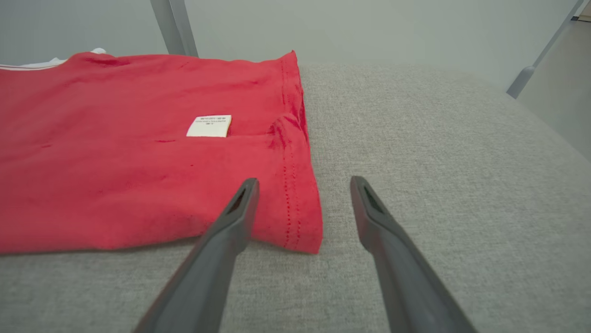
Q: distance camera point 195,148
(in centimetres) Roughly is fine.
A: 14 cm
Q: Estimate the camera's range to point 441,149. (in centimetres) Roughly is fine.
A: 19 cm
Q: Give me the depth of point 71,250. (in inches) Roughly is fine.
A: 5 in
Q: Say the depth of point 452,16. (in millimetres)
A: 541 mm
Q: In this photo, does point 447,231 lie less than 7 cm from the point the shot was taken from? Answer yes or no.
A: no
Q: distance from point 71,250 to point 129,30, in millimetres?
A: 617 mm
